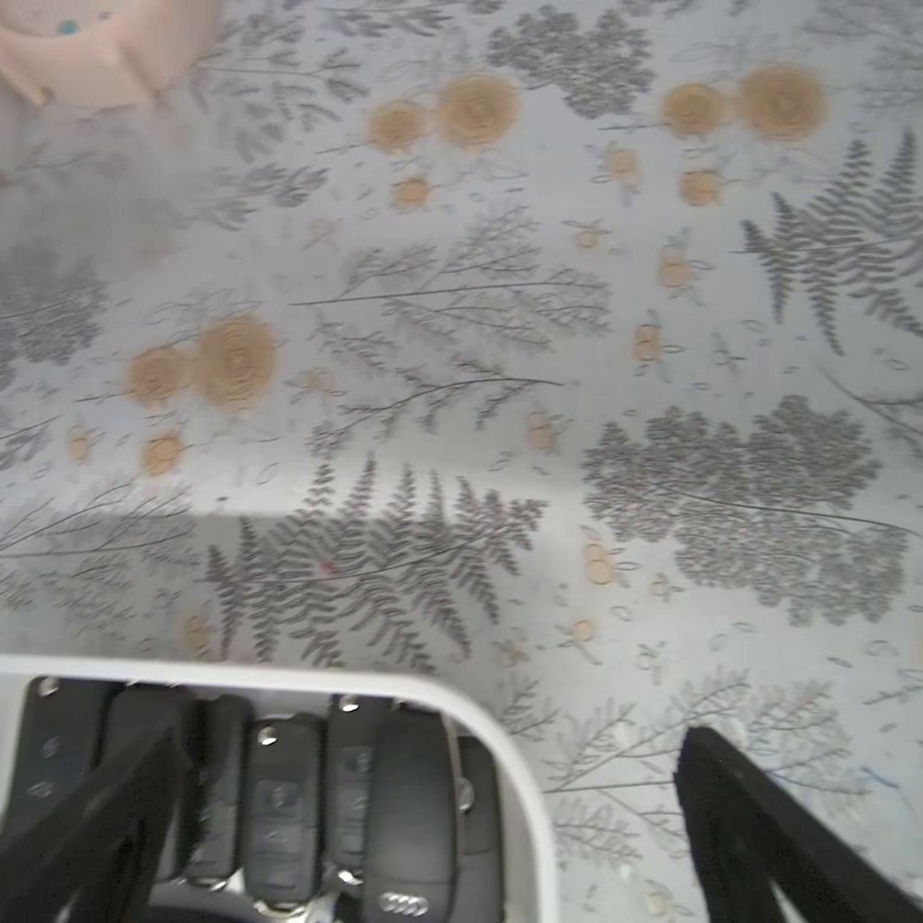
- the black VW key fob seen at (211, 867) left/right of gripper: left
- the black car key seen at (278, 824) left/right of gripper: left
- axial distance tip to the black VW key fob seen at (211, 867) (meters): 0.053
- approach-axis distance from the fingertips to the black car key seen at (278, 824) (meters): 0.059
